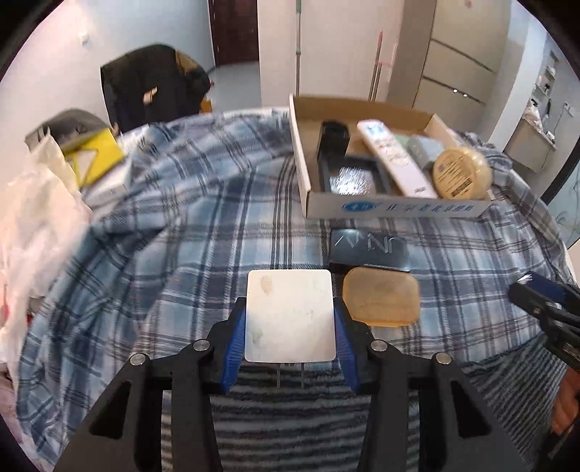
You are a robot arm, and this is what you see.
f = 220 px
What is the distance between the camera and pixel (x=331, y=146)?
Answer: 21.7 cm
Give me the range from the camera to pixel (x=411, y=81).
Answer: 89.2 cm
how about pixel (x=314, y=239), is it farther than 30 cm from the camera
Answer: No
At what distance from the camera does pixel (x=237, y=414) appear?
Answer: 10.2 cm
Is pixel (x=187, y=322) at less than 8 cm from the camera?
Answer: No
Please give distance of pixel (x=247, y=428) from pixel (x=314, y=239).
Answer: 15.5 cm
